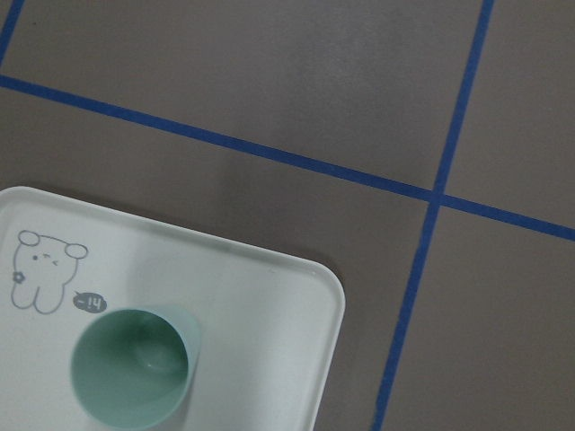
The camera sees the spot at pixel column 204, row 86 at a depth of 14.2 in.
The camera sees the spot at pixel column 211, row 142 at a depth of 14.1 in.
Between the spot at pixel column 231, row 271 and the spot at pixel column 211, row 142, the distance is 4.4 in.
The spot at pixel column 231, row 271 has a depth from the camera of 13.8 in.
The distance between the lens and the spot at pixel column 344, row 46 is 14.4 in.
The spot at pixel column 255, row 115 appears at a camera distance of 14.2 in.
